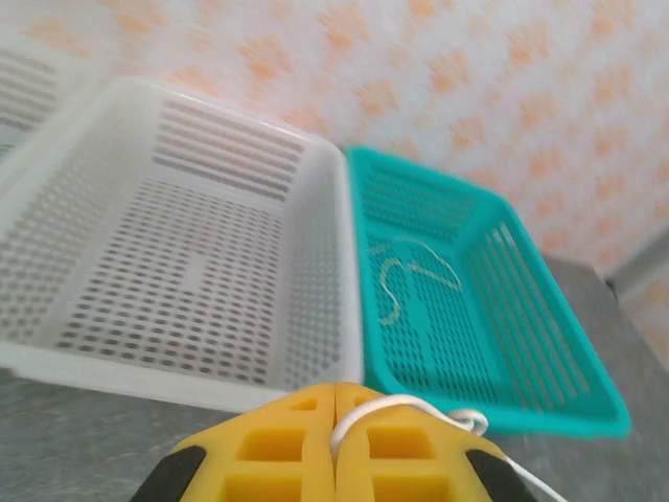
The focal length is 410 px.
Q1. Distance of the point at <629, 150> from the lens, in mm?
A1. 610mm

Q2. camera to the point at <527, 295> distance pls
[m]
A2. 0.498m

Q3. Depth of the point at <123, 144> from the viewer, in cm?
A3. 43.9cm

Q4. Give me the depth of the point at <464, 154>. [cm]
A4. 58.8cm

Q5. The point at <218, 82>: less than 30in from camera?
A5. yes

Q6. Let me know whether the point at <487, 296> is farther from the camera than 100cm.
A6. no

